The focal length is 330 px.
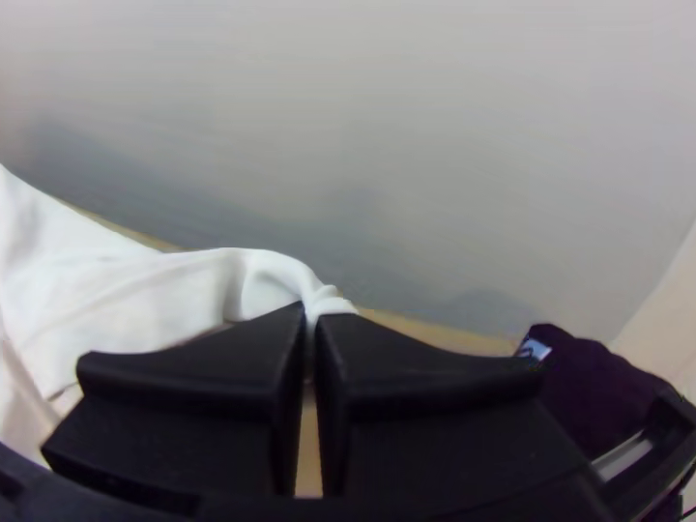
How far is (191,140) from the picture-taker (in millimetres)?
427

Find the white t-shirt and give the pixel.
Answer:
[100,299]

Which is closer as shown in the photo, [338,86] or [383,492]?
[383,492]

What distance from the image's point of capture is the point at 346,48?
0.332 meters

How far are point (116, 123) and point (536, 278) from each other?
0.759m

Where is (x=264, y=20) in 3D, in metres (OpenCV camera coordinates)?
(-0.096, -0.289, 0.315)

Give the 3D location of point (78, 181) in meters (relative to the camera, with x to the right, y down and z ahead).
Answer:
(-0.542, -0.147, 0.495)

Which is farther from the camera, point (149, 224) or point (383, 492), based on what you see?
point (149, 224)

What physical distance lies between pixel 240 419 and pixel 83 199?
0.732 metres

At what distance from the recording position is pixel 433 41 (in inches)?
12.34

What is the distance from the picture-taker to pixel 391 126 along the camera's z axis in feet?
1.273

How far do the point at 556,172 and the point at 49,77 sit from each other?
88.6cm

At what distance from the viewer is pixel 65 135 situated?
435 mm

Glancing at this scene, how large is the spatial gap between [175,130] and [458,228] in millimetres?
446

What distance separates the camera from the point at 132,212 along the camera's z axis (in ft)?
1.713

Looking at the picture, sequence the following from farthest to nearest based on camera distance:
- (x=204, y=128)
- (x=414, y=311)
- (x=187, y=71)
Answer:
(x=414, y=311) > (x=204, y=128) > (x=187, y=71)

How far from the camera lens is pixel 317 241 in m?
0.508

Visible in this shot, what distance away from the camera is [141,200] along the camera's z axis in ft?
1.651
